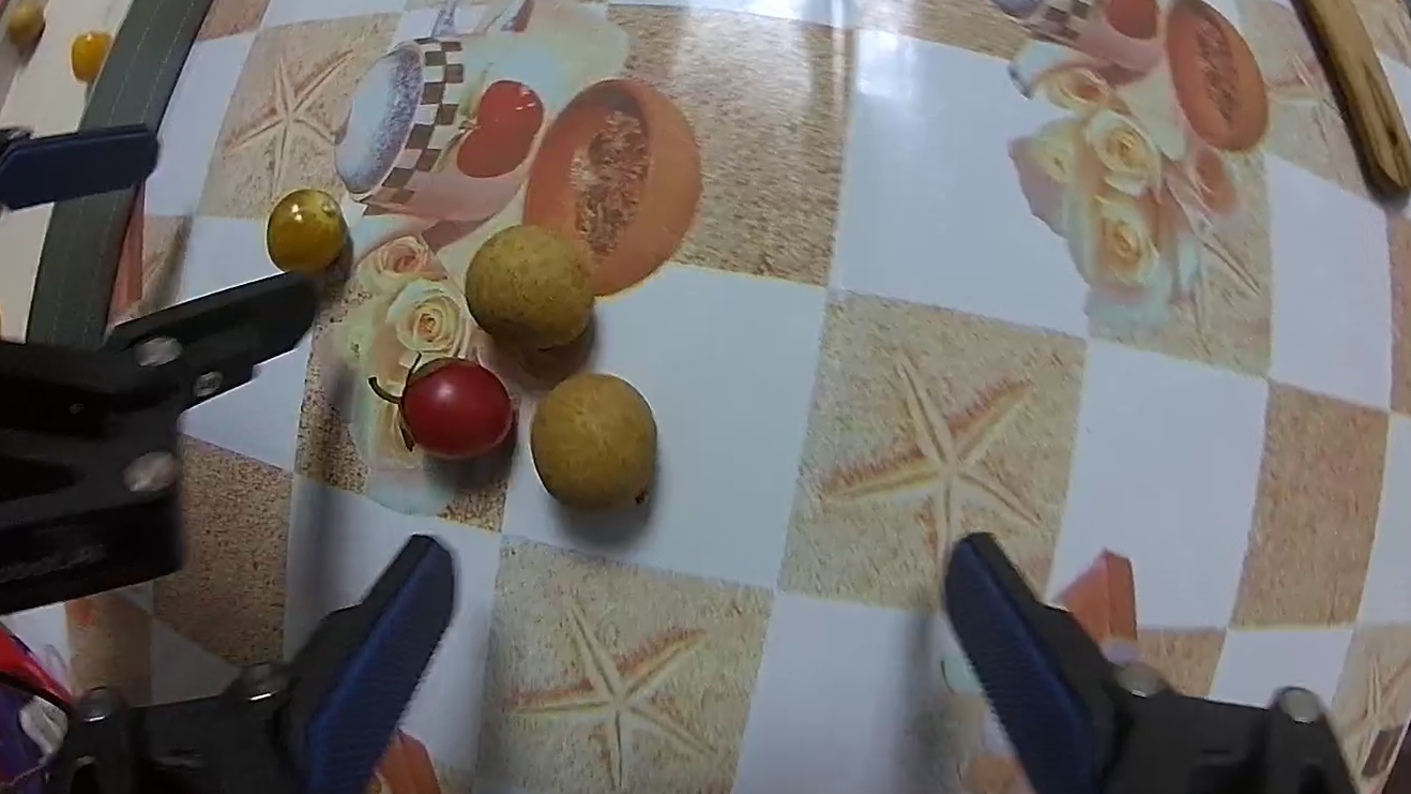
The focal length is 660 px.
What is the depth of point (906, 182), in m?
0.139
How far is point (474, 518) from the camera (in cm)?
14.4
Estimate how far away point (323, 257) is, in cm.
14.2
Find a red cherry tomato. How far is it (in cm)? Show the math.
Location: (458, 407)
Opposite edges: (456, 358), (456, 461)
Span in the image = 461 − 358 = 103 px
True span ≈ 2.1 cm
Depth = focal length × true span / span in the image = 660 × 2.1 / 103 = 13.5 cm
